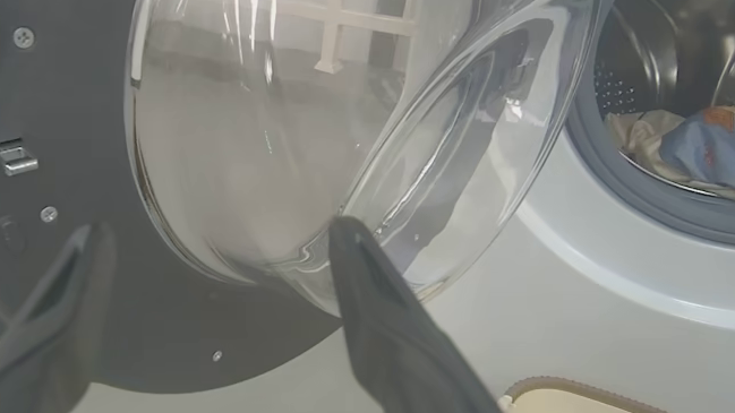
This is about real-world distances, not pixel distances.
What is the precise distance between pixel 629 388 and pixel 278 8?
575mm

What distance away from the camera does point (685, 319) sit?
23.27 inches

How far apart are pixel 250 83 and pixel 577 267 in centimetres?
45.8

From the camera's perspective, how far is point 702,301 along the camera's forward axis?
0.598 metres

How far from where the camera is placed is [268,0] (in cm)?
21.8

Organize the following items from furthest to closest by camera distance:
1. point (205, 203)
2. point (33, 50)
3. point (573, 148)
point (573, 148) → point (205, 203) → point (33, 50)

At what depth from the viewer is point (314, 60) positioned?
0.808ft

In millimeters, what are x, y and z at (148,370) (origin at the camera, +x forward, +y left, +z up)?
(262, 104, -81)

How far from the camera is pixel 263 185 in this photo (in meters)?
0.255

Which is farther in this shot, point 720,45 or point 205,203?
point 720,45

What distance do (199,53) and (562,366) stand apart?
56.9cm

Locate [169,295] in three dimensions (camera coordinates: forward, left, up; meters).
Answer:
(0.258, 0.094, -0.044)

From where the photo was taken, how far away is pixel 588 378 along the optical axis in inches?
25.87

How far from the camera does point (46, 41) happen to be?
158 millimetres

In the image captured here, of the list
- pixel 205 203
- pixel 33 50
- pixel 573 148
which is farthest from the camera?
pixel 573 148

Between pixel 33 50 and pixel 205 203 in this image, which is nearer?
pixel 33 50

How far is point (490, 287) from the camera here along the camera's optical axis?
0.644m

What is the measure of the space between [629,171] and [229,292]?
42.4cm

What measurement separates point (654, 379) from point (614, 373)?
0.033 metres

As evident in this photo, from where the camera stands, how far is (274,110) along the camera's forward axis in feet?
0.801

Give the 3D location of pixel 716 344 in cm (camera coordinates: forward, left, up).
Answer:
(59.5, -30.9, -12.2)

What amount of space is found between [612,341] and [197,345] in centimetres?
47.0

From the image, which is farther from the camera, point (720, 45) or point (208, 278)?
point (720, 45)
